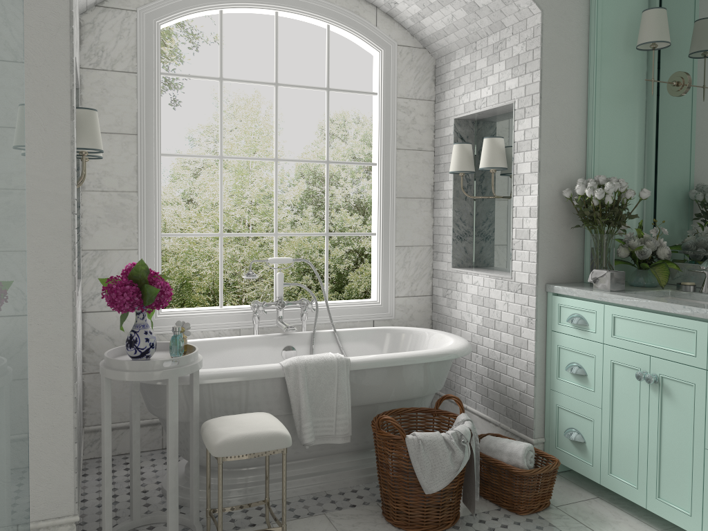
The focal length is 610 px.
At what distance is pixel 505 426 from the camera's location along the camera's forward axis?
12.8 ft

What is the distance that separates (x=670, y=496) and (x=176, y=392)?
92.2 inches

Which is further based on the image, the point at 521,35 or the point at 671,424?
the point at 521,35

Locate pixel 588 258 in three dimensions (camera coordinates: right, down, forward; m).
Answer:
(1.43, 0.11, 3.74)

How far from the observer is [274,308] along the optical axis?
4093 mm

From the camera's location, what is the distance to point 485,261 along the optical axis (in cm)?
443

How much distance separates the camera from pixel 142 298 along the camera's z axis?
2744mm

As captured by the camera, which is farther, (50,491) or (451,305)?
(451,305)

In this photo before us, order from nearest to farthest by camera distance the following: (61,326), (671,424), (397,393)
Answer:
1. (61,326)
2. (671,424)
3. (397,393)

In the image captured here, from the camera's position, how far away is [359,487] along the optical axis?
348 centimetres

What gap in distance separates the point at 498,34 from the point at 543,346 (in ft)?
6.56

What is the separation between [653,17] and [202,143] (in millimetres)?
6798

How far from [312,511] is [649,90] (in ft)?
10.5

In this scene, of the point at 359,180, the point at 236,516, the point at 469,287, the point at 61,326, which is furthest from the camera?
the point at 359,180

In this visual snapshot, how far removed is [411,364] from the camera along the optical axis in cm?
344

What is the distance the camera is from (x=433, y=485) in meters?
2.87

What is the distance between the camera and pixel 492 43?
402cm

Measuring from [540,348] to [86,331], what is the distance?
109 inches

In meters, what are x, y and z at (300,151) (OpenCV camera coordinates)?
(-0.84, -1.39, 9.61)

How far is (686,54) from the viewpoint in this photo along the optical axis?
3597 mm

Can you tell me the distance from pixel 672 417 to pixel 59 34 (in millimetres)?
3246

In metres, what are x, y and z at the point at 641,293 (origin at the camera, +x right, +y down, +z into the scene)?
(1.58, 0.29, 3.35)
